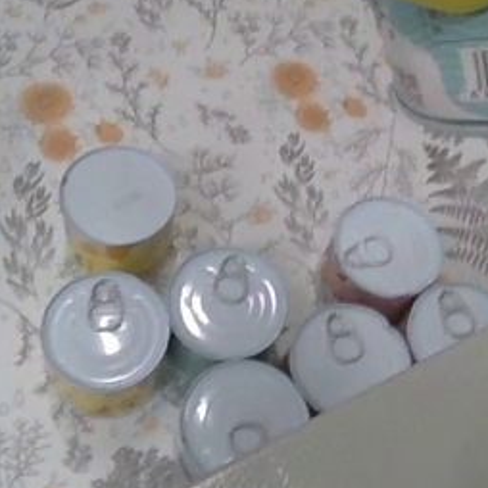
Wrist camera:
The pink-labelled can near (385, 250) is approximately seven centimetres in width.
Relative to the camera, the pink-labelled can near (385, 250) sits at a depth of fifty centimetres.
The Euclidean distance from the yellow can near (116, 195) to the floral cloth near (235, 68) measures twenty centimetres.
The camera sees the floral cloth near (235, 68) at a depth of sixty-three centimetres.
